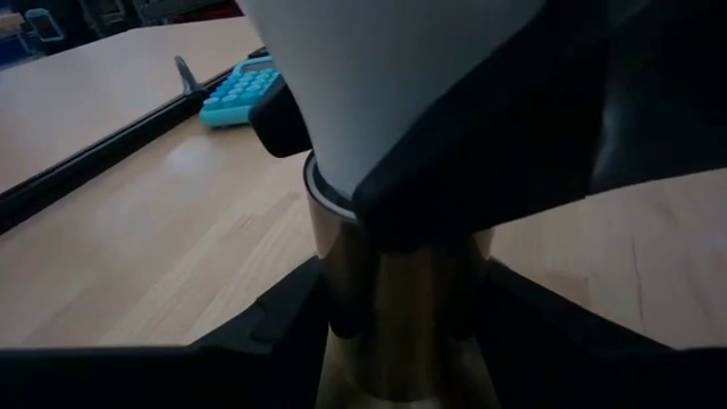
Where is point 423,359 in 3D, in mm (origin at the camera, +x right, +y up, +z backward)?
(14, -39, -94)

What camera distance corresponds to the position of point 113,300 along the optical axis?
0.197 metres

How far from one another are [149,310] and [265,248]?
0.215ft

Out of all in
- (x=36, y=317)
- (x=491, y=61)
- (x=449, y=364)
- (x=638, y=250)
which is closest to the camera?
(x=491, y=61)

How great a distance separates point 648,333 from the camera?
0.460 feet

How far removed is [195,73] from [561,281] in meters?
0.564

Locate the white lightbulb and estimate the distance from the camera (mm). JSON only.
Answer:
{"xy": [375, 80], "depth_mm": 50}

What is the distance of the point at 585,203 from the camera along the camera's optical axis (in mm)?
204

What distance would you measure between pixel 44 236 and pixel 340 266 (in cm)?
28.5

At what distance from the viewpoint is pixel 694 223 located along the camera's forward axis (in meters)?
0.182

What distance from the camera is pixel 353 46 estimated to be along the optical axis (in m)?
0.047

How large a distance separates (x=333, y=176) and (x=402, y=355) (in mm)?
51

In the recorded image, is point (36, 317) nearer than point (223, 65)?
Yes

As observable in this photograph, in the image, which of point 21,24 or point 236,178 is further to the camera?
point 21,24

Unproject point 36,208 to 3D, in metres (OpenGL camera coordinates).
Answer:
(-0.261, -0.001, -0.288)

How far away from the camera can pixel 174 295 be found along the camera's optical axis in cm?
19.3

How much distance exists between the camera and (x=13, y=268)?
23.3 cm

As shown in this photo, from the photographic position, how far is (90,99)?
520mm
